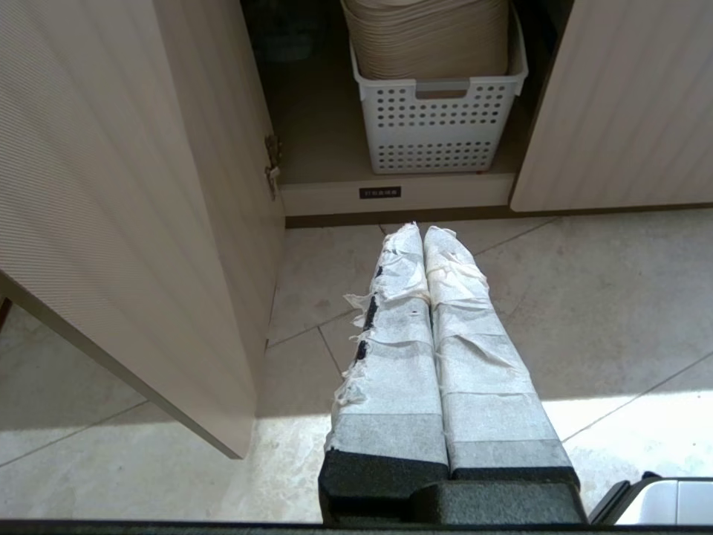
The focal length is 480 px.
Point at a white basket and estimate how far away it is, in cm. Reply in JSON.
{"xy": [431, 134], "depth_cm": 80.5}
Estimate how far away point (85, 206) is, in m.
0.29
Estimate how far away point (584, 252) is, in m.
0.88
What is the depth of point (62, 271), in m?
0.27
